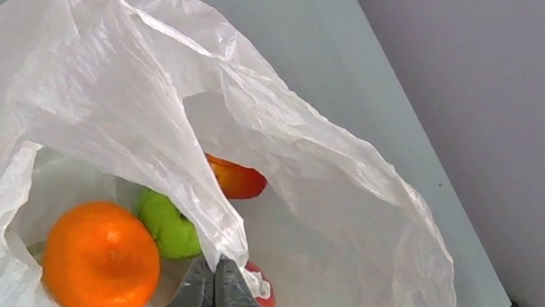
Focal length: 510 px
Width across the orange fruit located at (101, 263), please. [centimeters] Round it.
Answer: 8 centimeters.
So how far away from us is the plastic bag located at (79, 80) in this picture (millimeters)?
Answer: 171 millimeters.
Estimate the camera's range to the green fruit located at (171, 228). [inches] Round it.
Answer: 15 inches.
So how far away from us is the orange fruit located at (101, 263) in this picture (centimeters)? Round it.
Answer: 34 centimeters.
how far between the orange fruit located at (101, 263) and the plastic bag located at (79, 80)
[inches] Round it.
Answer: 7 inches.
